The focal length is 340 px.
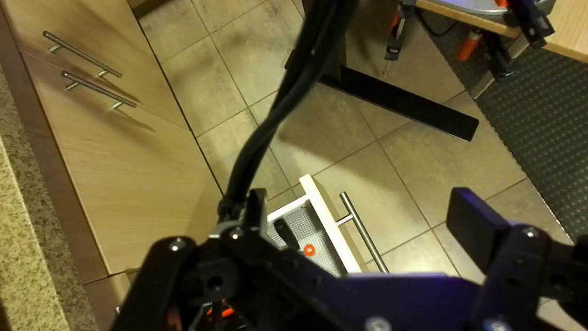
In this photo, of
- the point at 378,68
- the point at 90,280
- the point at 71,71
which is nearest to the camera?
the point at 90,280

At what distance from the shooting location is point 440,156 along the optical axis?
3.838ft

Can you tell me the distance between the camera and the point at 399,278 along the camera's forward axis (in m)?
0.097

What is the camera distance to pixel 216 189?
4.213ft

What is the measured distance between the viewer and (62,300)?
375 mm

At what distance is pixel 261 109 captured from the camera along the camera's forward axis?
52.95 inches

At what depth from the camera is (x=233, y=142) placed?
1.362 m

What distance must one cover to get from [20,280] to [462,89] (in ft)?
4.171

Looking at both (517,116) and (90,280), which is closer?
(90,280)

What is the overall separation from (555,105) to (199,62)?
132.8 centimetres

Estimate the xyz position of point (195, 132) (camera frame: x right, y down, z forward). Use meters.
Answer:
(-0.413, -0.140, 1.382)

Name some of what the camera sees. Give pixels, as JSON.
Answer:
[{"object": "small orange ring", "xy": [308, 250]}]

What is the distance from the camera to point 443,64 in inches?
47.65

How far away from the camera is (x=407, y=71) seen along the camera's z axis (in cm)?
122.9

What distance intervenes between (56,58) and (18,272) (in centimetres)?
49.2

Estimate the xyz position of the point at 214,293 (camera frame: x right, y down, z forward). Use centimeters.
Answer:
(-2.8, 4.3, 11.4)

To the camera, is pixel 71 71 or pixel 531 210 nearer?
pixel 71 71

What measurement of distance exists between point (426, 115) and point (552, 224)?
53.4cm
